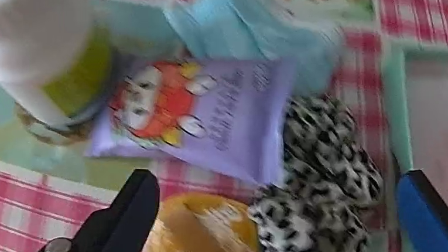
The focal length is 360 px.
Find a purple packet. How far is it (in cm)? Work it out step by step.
Pixel: (194, 110)
Edges: (184, 162), (198, 61)
Size in pixels = √((198 − 184)² + (162 − 61)²) = 102 px
Real size ≈ 4.9 cm
Depth = focal length × real size / size in pixels = 360 × 4.9 / 102 = 17.3 cm
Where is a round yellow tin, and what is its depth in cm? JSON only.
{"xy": [204, 248], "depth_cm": 14.1}
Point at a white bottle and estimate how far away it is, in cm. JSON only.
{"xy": [13, 4], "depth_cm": 9.2}
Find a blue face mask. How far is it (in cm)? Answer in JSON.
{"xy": [231, 23], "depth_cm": 19.0}
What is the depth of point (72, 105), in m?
0.151
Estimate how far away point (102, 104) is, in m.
0.170
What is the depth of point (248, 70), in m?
0.173
